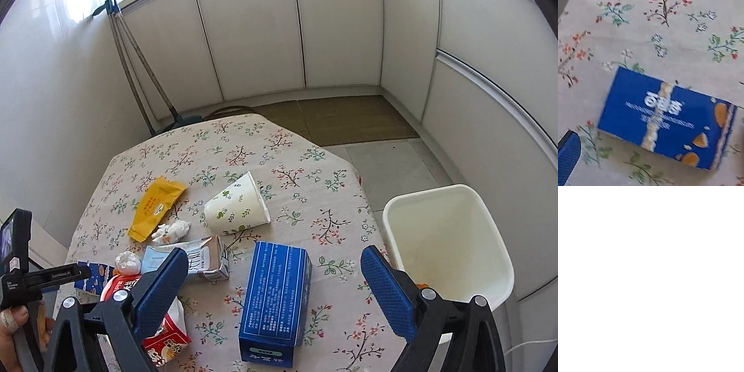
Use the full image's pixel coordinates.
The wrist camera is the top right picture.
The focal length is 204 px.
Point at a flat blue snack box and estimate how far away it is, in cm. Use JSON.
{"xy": [666, 118], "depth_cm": 15.0}
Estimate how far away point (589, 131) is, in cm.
16.9
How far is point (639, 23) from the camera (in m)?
0.194
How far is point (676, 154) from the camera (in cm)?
14.3
